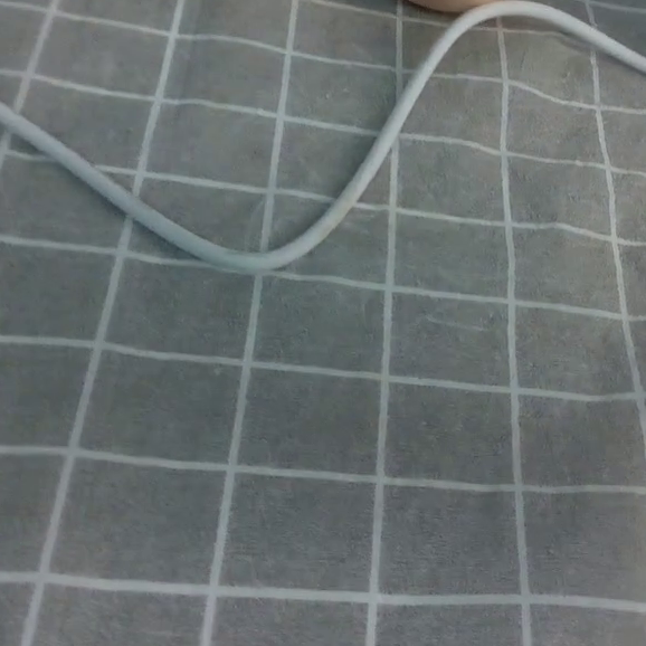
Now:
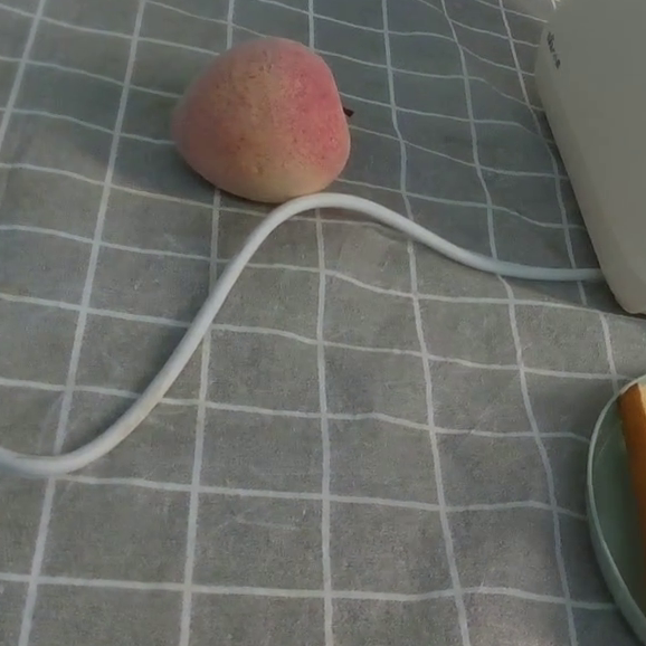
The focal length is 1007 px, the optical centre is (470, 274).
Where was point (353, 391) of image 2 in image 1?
[537, 201]
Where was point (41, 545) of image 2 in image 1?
[252, 334]
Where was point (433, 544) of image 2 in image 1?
[615, 351]
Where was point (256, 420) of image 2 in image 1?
[442, 227]
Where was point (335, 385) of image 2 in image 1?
[519, 195]
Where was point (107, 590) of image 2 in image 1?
[312, 376]
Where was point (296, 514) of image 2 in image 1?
[484, 316]
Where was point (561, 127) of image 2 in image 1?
out of view
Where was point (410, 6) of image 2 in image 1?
out of view
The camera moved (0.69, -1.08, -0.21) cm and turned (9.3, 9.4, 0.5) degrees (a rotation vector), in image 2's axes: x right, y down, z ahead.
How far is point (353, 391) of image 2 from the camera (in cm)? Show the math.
Same point in image 1: (537, 201)
Lens distortion: small
Corrected for the turn = (537, 201) rotated by (-9.3, -9.4, -0.5) degrees = (371, 365)
Parallax in y = 365 - 391 = -26 px
Pixels from centre = 365 - 274 = 91 px
Depth = (focal length × move down - pixels from centre × move ahead) / parallax = (1007 × (-1.08) - 91 × (-0.21)) / (-26) = (-1087.56 - (-19.11)) / (-26) = -1068.45 / (-26) = 41.1 cm
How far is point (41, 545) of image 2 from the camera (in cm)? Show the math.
Same point in image 1: (252, 334)
Lens distortion: small
Corrected for the turn = (252, 334) rotated by (-9.3, -9.4, -0.5) degrees = (64, 512)
Parallax in y = 512 - 545 = -33 px
Pixels from centre = 512 - 274 = 238 px
Depth = (focal length × move down - pixels from centre × move ahead) / parallax = (1007 × (-1.08) - 238 × (-0.21)) / (-33) = (-1087.56 - (-49.98)) / (-33) = -1037.58 / (-33) = 31.4 cm
